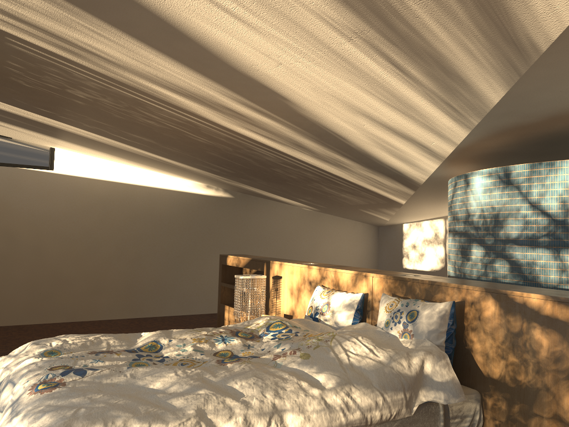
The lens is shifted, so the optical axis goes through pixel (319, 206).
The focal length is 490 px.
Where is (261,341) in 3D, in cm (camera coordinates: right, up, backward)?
(-33, -78, -284)

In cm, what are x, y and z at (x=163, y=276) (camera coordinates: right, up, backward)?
(-226, -102, -712)

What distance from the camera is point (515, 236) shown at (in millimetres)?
3283

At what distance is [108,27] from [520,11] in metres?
2.07

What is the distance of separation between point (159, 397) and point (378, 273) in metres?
1.79

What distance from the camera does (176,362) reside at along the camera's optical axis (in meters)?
2.40

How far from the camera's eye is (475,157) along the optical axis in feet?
13.3

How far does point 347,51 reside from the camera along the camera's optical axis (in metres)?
2.48

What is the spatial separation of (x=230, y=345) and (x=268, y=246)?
5.32m

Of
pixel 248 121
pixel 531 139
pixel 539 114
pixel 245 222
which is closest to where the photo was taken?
pixel 539 114

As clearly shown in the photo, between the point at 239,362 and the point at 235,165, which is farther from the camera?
the point at 235,165

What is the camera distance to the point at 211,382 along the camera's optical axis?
2030 millimetres

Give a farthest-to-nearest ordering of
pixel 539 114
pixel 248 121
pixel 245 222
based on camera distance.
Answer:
pixel 245 222, pixel 248 121, pixel 539 114

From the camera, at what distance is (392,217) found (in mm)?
7852

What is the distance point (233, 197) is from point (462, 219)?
464 cm

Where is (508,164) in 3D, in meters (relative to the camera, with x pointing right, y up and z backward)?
(1.69, 0.37, -4.38)

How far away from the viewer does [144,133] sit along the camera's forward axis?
4.91 metres

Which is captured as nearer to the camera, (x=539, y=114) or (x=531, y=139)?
(x=539, y=114)

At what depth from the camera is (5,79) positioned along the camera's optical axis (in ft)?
12.7

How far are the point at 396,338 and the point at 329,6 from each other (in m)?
1.70

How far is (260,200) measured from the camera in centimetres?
798

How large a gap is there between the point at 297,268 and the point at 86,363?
82.5 inches

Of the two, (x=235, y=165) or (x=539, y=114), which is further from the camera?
(x=235, y=165)
